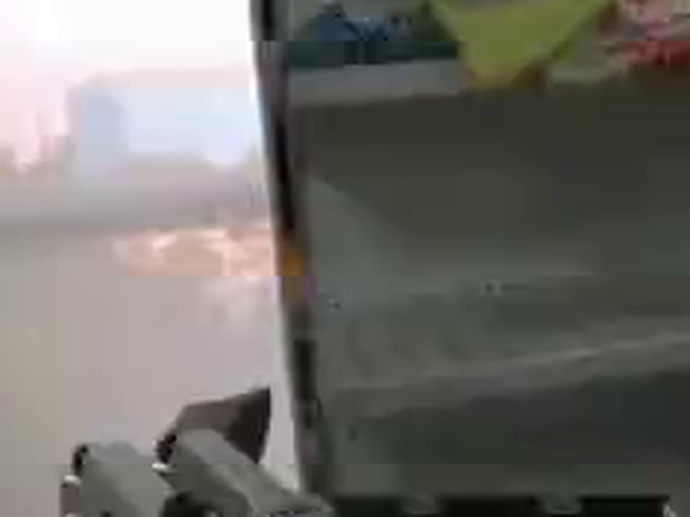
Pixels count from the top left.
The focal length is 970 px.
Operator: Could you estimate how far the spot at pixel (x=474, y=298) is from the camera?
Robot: 4.8 ft.
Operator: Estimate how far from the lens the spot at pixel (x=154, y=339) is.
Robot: 5.6 ft.
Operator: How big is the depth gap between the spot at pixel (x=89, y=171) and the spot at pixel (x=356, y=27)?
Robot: 1.6 ft.
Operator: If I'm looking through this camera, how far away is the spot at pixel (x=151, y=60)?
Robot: 5.4 ft.
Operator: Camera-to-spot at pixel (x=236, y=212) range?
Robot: 5.5 ft.
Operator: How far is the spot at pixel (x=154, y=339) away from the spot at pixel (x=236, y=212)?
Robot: 0.8 ft.
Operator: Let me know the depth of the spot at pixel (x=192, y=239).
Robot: 5.5 ft.
